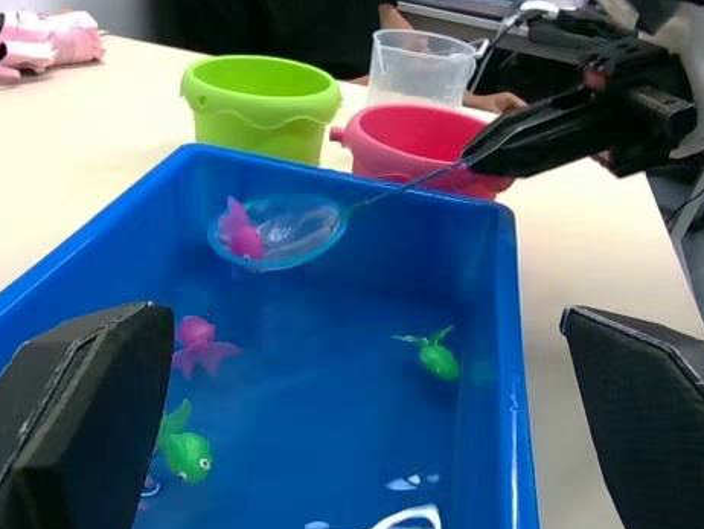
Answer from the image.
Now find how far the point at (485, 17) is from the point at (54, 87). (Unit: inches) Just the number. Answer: 34.2
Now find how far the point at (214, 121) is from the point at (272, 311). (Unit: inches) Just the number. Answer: 6.0
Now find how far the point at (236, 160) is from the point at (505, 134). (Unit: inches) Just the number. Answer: 5.7
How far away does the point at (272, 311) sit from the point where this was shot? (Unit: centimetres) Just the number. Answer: 31.4
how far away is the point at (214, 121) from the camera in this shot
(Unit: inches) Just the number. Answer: 15.6
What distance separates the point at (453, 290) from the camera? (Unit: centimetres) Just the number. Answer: 31.6
